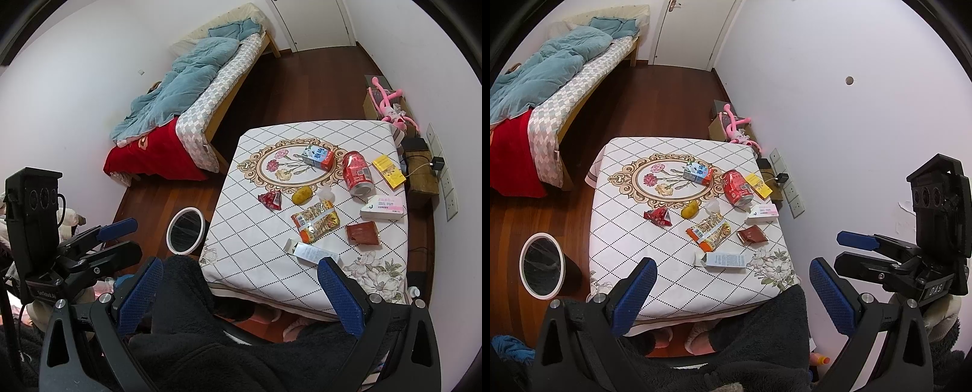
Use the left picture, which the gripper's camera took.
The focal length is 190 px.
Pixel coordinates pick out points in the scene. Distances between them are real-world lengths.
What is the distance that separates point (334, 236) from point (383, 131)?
0.381 metres

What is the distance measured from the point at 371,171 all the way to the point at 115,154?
6.444 feet

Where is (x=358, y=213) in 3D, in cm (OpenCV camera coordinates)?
(27.9, 2.1, 37.4)

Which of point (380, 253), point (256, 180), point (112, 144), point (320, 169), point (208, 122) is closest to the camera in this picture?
point (380, 253)

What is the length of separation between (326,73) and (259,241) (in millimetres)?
1750

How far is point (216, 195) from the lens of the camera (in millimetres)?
1215

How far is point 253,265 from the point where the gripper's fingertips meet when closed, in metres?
0.341

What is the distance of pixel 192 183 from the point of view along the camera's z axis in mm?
1403

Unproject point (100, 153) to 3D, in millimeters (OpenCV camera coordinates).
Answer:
(-1526, -570, 1578)

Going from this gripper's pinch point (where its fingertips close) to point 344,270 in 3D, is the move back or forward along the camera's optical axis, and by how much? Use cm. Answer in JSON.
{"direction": "forward", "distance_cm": 20.9}

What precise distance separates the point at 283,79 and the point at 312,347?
6.551 ft

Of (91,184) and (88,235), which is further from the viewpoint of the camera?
(91,184)

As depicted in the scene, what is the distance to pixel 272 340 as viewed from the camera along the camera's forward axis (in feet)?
2.177

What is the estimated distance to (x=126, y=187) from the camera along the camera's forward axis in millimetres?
1918

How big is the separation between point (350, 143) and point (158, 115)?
1.035 meters

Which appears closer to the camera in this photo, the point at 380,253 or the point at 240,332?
the point at 380,253

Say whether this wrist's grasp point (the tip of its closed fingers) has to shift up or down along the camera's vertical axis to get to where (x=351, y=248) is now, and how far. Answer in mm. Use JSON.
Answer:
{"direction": "down", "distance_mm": 58}

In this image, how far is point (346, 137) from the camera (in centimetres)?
47.2

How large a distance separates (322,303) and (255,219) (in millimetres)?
278

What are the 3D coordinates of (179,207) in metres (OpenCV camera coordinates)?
(-0.448, 0.020, 1.350)

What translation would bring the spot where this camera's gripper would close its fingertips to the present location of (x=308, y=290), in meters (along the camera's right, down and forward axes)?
(0.149, 0.150, 0.229)

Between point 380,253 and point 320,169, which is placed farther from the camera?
point 320,169

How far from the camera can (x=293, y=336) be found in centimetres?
55.0

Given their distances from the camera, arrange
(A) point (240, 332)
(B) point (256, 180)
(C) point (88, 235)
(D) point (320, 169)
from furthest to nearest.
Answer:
(B) point (256, 180) → (D) point (320, 169) → (A) point (240, 332) → (C) point (88, 235)

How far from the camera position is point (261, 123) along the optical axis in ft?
4.387

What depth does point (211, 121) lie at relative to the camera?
94.8 centimetres

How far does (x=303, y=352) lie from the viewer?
26.1 centimetres
